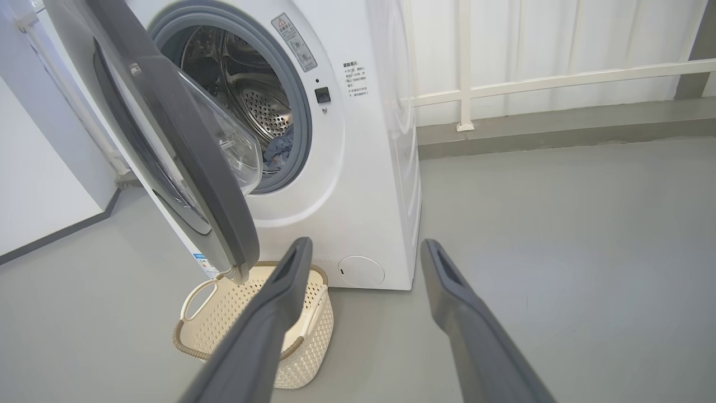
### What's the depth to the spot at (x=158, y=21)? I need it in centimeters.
about 40.6 centimeters

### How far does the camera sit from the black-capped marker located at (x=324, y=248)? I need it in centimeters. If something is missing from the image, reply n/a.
n/a

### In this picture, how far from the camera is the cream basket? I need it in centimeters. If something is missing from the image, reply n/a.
about 43.5 centimeters

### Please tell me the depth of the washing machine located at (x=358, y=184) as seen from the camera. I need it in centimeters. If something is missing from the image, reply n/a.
about 47.4 centimeters

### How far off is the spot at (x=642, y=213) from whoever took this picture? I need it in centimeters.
about 67.0 centimeters

